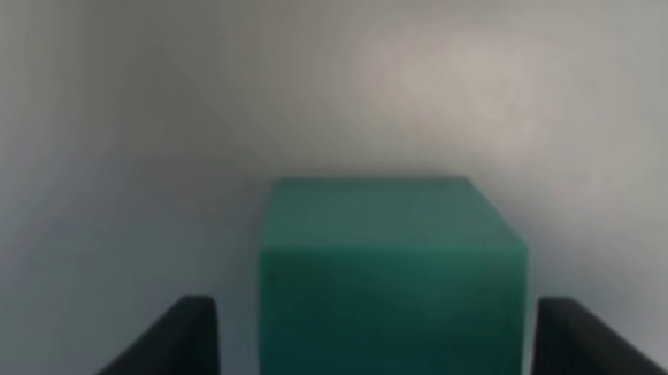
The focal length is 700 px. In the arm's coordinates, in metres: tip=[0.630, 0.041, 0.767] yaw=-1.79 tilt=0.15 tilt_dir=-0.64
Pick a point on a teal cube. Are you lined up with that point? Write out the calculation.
Teal cube: at (391, 297)
Going straight down, the gripper lands at: (379, 321)
Error right in the picture: about 0.001 m
Error up in the picture: about 0.011 m
Picture right, in the arm's axes = (cos(yaw), sin(yaw)) = (cos(-1.79), sin(-1.79)) = (-0.217, -0.976)
Picture up, in the arm's axes = (-sin(yaw), cos(yaw)) = (0.976, -0.217)
Move = error right * picture right + error up * picture up = 0.001 * (-0.217, -0.976) + 0.011 * (0.976, -0.217) = (0.011, -0.003) m
New position = tip + move = (0.630, 0.041) + (0.011, -0.003) = (0.641, 0.038) m
Distance to move = sqrt(0.011^2 + (-0.003)^2) = 0.011 m
Lined up (within 0.02 m)? 0.011 < 0.02, so yes
